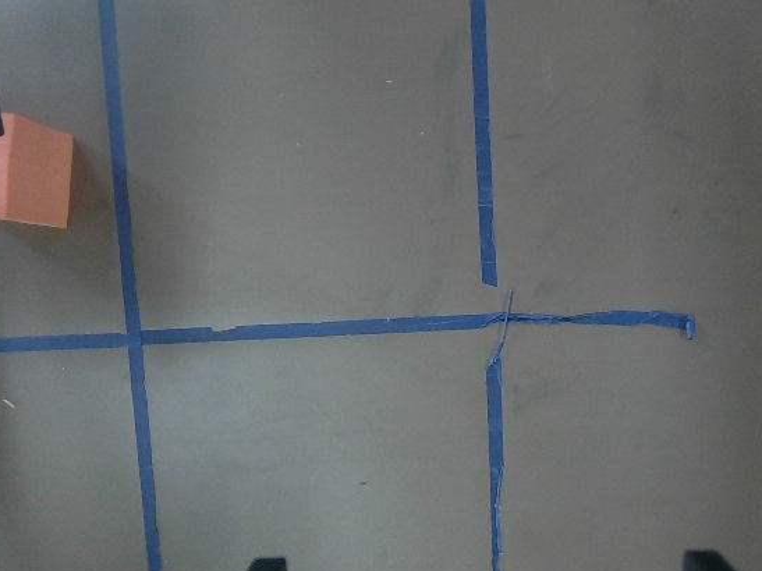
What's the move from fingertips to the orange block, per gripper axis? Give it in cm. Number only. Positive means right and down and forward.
(-25.9, -13.9, +24.1)
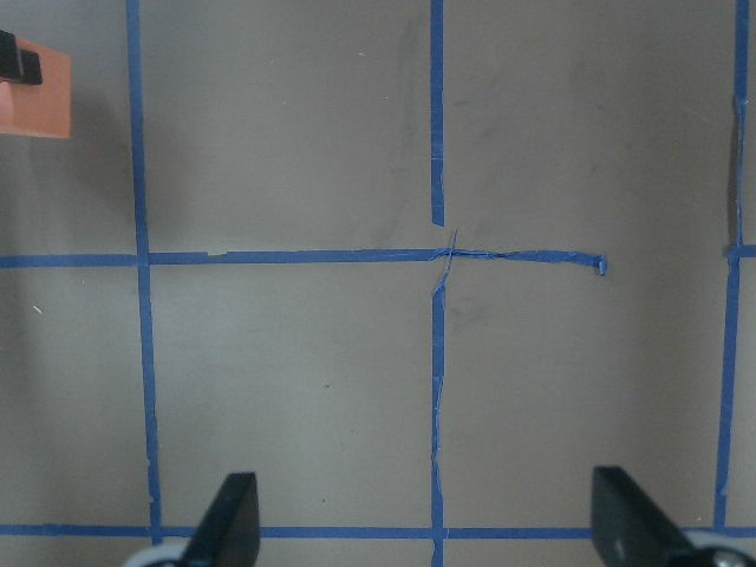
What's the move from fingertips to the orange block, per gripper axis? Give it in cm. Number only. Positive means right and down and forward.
(-25.1, -15.5, +22.7)
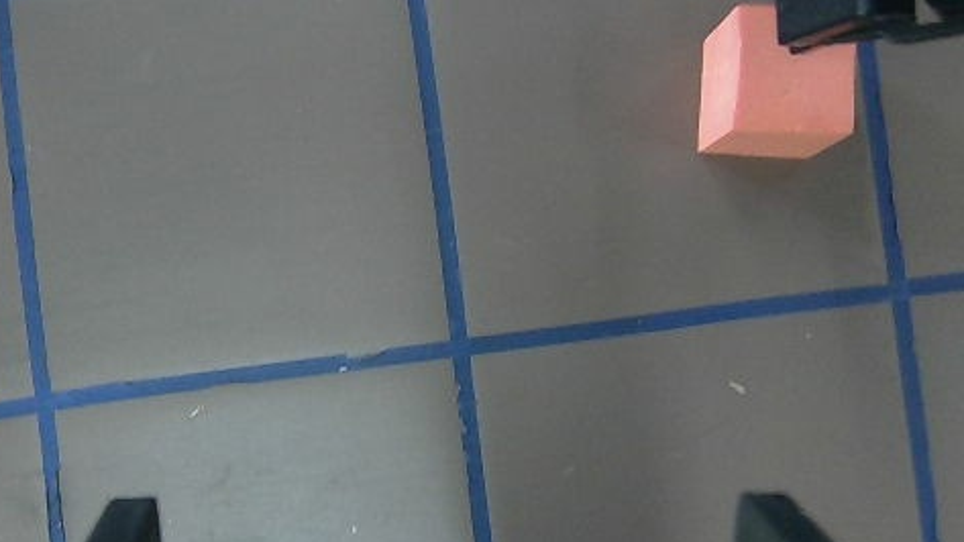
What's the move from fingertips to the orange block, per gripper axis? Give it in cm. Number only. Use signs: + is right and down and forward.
(+17.3, -6.4, +32.4)
